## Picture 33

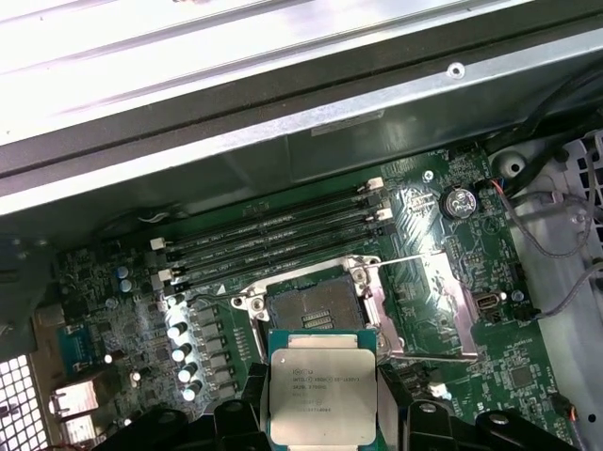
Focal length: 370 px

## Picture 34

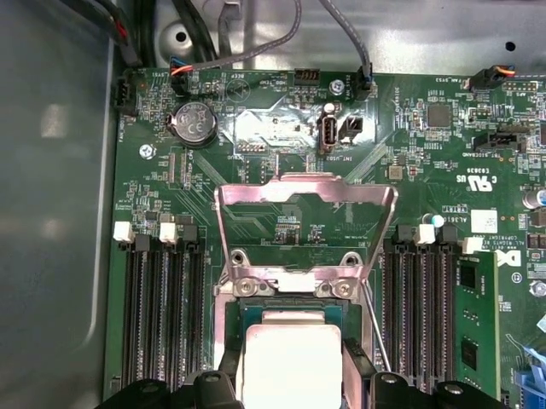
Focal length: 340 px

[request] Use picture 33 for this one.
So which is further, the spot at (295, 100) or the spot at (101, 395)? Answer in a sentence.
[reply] I think the spot at (101, 395).
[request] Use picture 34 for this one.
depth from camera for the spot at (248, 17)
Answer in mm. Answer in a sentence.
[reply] Its depth is about 189 millimeters.
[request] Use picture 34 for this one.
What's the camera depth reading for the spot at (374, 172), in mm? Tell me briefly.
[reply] Around 168 millimeters.
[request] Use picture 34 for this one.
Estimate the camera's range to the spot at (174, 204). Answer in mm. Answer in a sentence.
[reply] The depth is 167 millimeters.
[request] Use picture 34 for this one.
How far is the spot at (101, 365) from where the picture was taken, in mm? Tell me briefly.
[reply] 161 millimeters, roughly.
